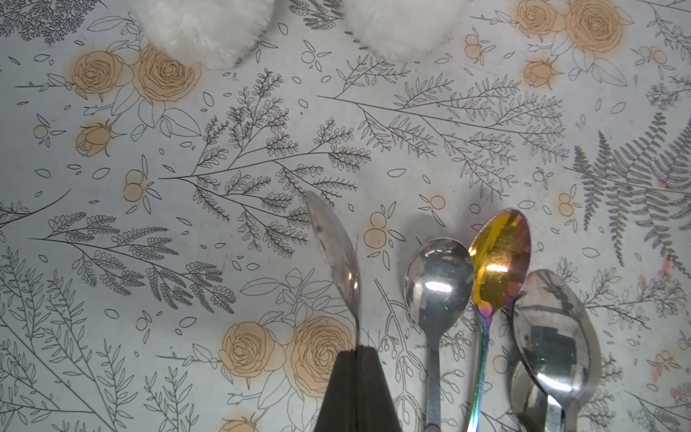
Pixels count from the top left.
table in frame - YES
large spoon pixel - (553,336)
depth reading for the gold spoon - 5.2 inches
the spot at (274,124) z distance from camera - 6.1 inches
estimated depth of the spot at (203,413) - 5.4 inches
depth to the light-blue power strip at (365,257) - not in view
